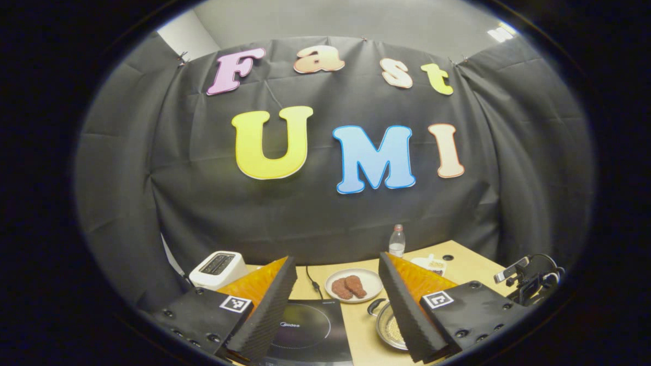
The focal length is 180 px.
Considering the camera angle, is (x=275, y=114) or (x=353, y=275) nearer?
(x=353, y=275)

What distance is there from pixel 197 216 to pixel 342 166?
0.71 m

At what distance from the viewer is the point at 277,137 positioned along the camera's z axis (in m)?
0.68

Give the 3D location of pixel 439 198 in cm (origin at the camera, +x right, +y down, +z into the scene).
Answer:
(56.3, 8.8, 73.3)

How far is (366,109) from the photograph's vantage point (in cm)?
70.6

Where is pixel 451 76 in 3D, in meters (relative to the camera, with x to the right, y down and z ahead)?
(0.868, -0.846, 0.747)

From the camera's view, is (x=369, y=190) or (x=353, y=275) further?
(x=369, y=190)

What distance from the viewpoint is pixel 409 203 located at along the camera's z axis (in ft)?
2.38

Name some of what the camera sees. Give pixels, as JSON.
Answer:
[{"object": "pot", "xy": [387, 326]}, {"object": "cooktop", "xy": [310, 331]}]

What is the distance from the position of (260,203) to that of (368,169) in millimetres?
466

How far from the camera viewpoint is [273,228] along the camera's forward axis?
69.0 cm

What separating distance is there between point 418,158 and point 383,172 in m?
0.19

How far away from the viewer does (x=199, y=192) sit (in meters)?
0.64

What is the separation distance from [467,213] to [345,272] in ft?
2.58

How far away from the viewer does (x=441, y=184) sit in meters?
0.73

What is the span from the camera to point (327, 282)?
0.55 meters

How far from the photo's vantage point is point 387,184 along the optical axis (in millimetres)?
717
